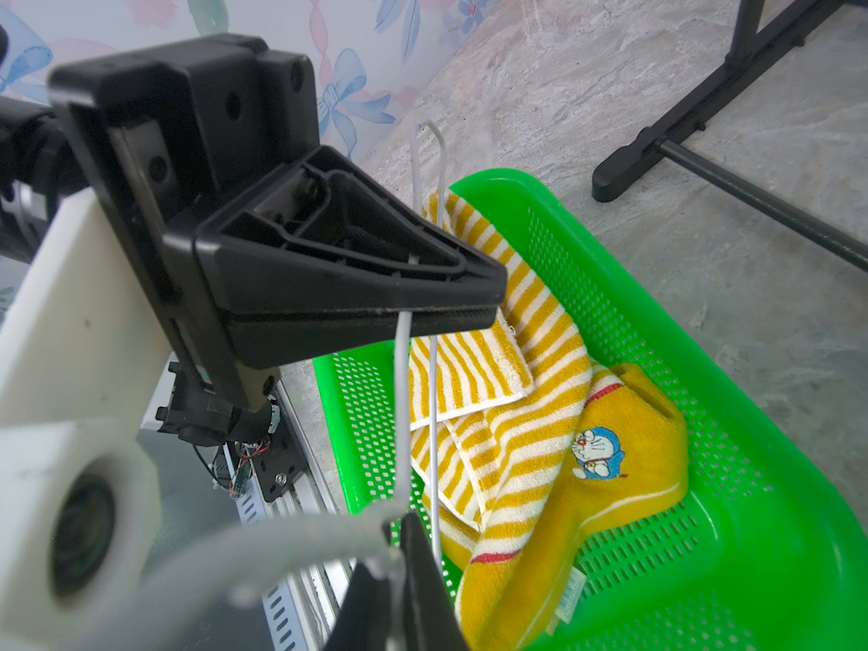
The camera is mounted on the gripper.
Input: In which direction and by how much should the end effector translate sideways to align with the basket seen at column 750, row 508?
Output: 0.207 meters right
Input: Quick one: is the striped towel seen at column 514, row 451 leftward of the tool tip? Return a boolean.
Output: false
Input: Along the gripper's forward direction, how far do the fingertips have left to the basket seen at column 750, row 508?
Output: approx. 0.089 meters
